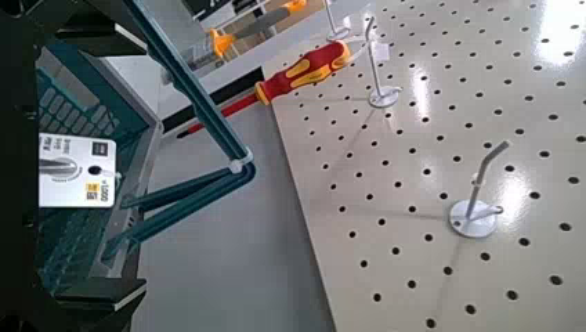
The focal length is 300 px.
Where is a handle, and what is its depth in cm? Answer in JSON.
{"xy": [324, 60], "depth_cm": 28.6}
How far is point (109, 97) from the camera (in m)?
0.309
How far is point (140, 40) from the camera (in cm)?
12.3
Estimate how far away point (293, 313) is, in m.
0.290
